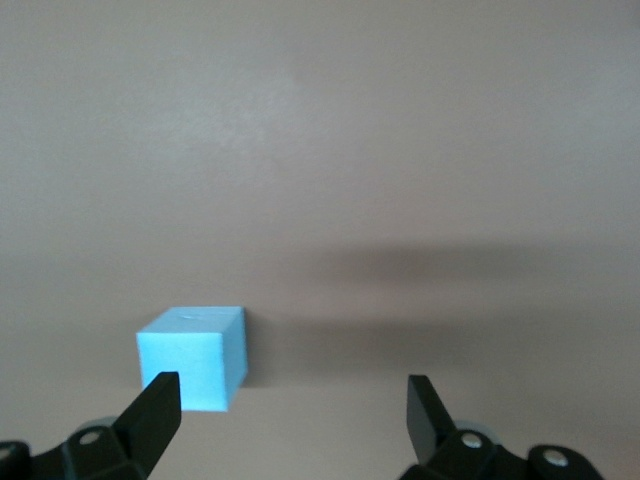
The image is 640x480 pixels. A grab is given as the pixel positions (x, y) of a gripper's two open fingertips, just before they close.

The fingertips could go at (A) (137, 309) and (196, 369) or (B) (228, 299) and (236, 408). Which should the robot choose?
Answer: B

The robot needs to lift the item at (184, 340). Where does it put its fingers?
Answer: [[146, 321], [241, 391]]

